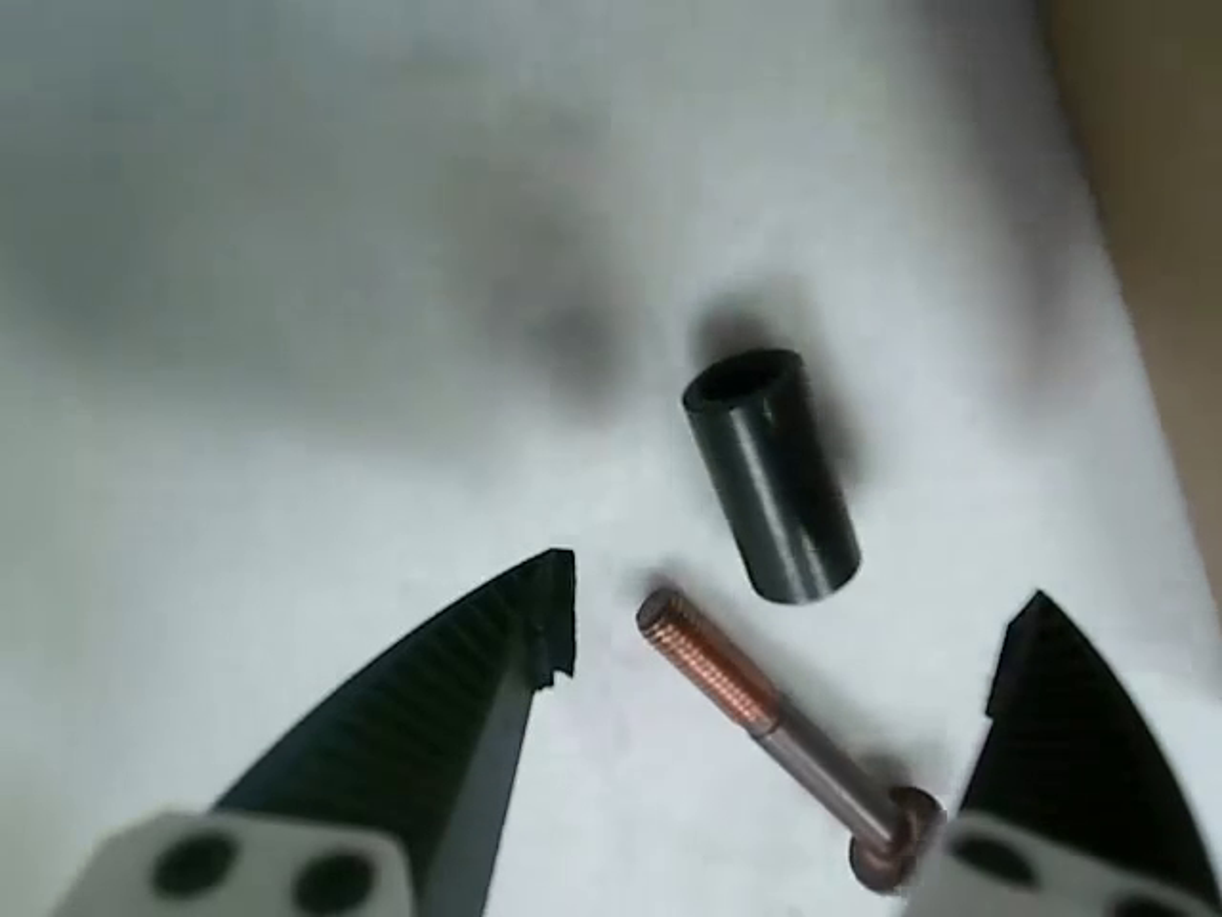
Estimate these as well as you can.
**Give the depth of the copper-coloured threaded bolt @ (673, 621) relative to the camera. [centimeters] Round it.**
14 cm

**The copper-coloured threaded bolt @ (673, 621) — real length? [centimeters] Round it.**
3 cm

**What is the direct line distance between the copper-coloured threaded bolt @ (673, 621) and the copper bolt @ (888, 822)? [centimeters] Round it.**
6 cm

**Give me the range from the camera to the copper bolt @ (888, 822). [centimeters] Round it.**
15 cm

